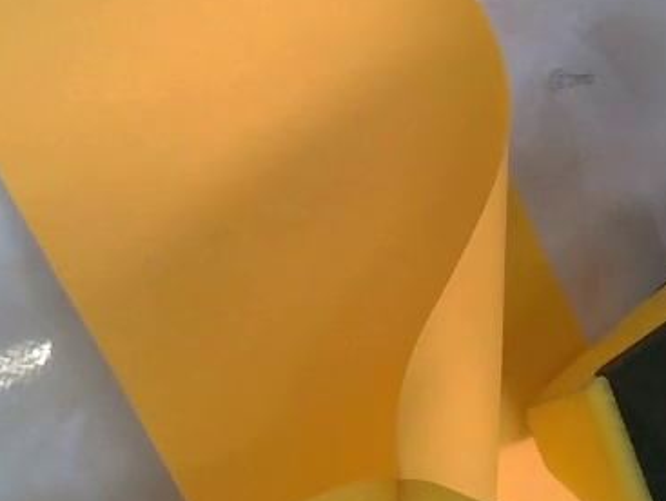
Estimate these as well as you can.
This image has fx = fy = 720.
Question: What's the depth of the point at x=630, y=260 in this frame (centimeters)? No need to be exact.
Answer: about 17 cm

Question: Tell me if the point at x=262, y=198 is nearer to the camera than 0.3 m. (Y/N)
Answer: Y

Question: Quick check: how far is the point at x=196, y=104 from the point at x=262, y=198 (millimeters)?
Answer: about 22 mm

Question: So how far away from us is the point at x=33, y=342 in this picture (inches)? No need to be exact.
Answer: about 5 in

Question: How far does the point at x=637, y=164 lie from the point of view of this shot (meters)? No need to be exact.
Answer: about 0.17 m

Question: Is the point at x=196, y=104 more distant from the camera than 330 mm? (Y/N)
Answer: N

